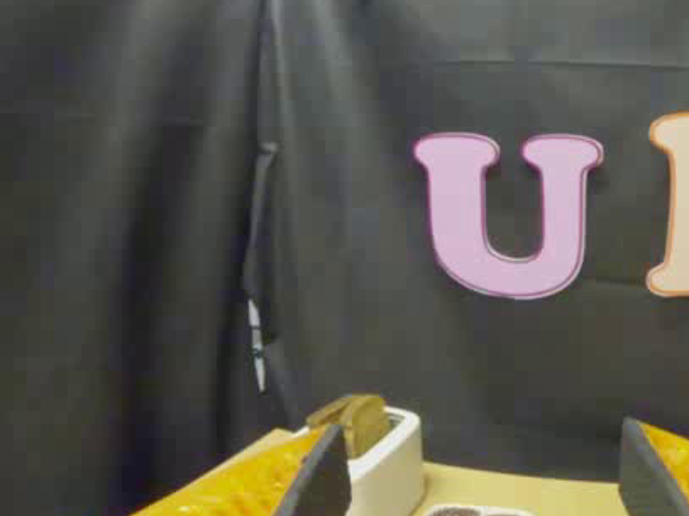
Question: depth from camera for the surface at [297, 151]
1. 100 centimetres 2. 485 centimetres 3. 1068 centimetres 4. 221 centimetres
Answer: 1

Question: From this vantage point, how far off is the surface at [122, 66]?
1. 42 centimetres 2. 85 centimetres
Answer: 2

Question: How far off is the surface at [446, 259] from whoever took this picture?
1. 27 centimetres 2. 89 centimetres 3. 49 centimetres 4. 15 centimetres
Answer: 2

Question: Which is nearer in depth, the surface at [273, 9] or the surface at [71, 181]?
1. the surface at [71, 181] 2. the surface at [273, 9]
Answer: 1

